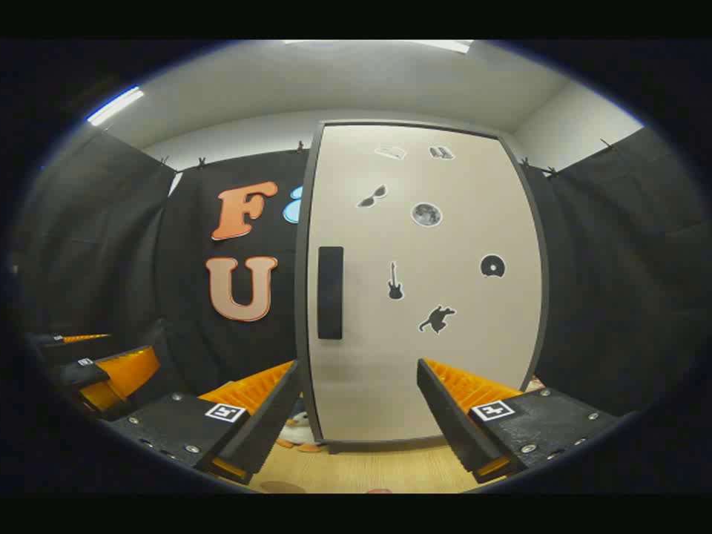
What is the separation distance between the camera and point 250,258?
878mm

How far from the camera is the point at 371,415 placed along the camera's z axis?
1.063 feet

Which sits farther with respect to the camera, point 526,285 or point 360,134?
point 360,134

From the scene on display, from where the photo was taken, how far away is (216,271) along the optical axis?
87.6 cm

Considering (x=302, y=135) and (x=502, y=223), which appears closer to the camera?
(x=502, y=223)

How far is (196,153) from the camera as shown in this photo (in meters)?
1.456

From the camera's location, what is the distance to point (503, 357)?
0.314 metres

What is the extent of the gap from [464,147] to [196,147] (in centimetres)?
213.3

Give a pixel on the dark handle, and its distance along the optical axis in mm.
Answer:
(330, 293), 310 mm

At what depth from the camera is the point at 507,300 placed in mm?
323

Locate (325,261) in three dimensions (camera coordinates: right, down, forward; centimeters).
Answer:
(-4.0, -0.8, 31.3)

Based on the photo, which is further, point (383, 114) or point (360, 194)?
point (383, 114)

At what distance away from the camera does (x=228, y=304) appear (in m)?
0.871

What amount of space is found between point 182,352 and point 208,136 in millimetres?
1937

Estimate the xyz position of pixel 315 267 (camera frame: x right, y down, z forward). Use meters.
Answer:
(-0.059, 0.001, 0.343)

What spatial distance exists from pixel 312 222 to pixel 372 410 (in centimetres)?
36.0

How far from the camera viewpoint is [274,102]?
1446 mm

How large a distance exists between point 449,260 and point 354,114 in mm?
1962
